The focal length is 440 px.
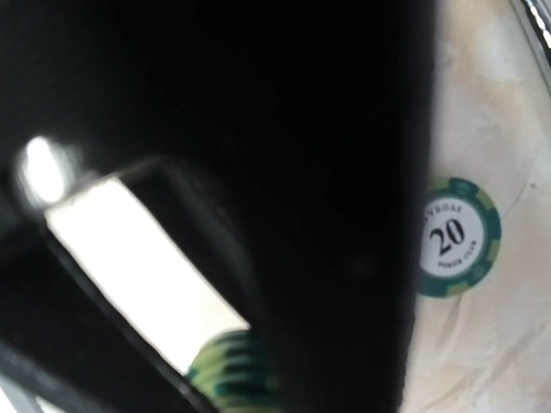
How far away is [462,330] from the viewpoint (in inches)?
5.84

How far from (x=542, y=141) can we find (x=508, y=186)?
0.022 m

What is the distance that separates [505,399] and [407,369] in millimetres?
46

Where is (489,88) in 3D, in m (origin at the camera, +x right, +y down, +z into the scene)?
(0.075, -0.041, 0.140)

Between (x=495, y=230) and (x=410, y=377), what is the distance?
0.199ft

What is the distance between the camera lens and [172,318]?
5.73 inches

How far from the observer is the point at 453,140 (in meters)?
0.141

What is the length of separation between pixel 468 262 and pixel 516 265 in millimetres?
25

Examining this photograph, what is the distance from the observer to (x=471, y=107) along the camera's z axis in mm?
140

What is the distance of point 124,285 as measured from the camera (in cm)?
14.4

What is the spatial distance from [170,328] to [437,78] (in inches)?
4.90

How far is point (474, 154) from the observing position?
142 millimetres

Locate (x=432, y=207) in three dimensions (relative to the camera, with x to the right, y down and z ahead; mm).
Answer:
(52, 0, 137)

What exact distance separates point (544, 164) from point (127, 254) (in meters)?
0.150

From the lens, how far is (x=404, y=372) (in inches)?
5.89

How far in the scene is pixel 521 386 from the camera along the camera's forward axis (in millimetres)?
152

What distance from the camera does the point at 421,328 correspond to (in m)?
0.148

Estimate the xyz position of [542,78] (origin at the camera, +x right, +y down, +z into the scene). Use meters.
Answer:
(0.098, -0.046, 0.140)
